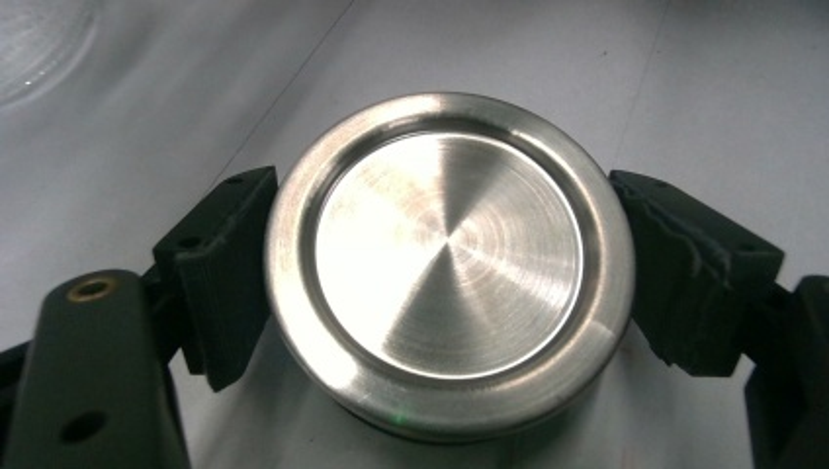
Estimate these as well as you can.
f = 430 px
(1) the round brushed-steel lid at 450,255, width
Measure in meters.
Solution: Around 0.065 meters.
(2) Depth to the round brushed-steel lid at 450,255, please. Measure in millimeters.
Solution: Around 78 millimeters.
